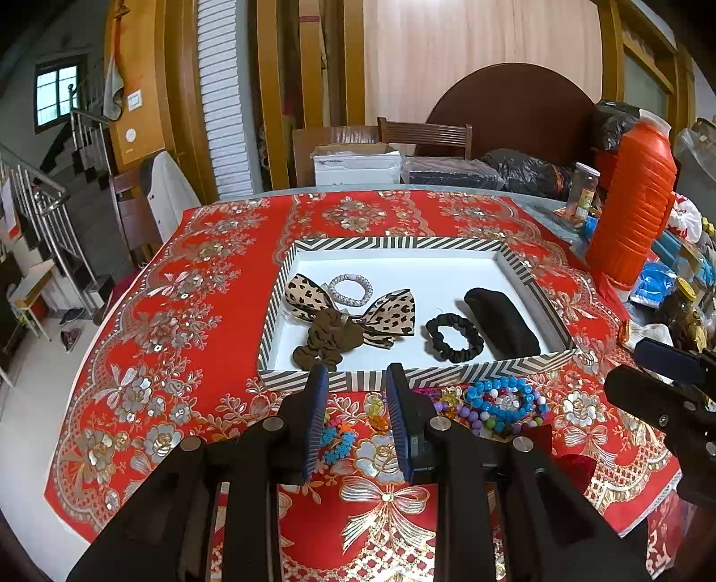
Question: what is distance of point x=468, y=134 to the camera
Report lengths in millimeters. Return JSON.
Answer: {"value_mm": 906}

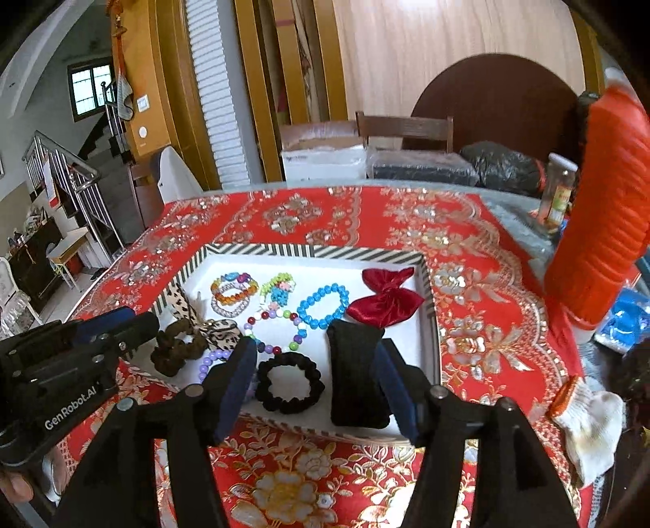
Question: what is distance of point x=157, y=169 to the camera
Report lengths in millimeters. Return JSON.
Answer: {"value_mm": 1021}

